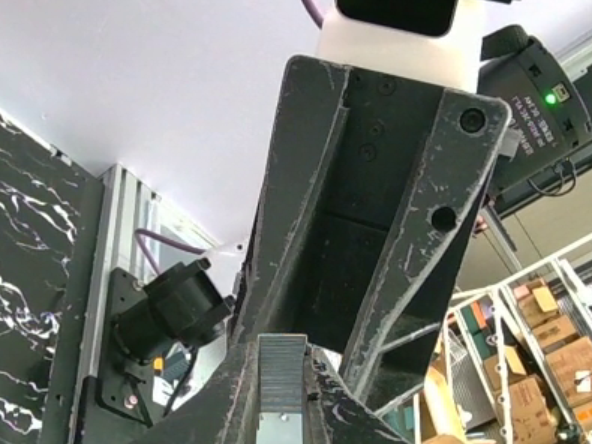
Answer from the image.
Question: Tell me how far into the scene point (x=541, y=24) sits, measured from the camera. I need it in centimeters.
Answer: 79.9 centimeters from the camera.

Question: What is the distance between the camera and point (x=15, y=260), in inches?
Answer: 23.8 inches from the camera.

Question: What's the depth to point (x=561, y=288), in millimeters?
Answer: 3921 millimeters.

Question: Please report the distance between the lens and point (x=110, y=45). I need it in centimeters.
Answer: Depth: 75.5 centimeters.

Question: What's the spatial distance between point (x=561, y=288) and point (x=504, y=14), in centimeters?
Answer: I get 356.0 centimeters.

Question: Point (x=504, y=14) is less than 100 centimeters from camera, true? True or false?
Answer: true

